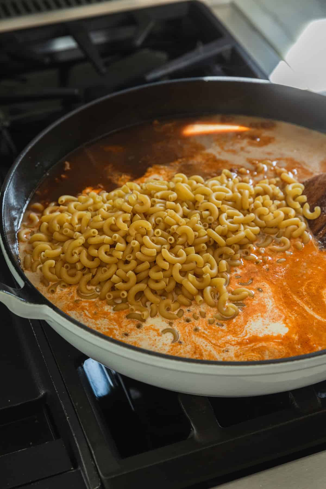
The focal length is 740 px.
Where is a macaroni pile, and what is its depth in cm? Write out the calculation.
Position in the image: (165, 239)
Endpoints: (25, 261), (318, 215)
Apparent size = √((318 - 25)² + (261 - 215)²) = 297 px
Real size ≈ 22.5 cm
Distance from the camera = focal length · real size / apparent size = 740 · 22.5 / 297 = 56.1 cm
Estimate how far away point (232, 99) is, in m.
0.682
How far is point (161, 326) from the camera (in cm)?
53.1
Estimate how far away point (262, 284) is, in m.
0.559
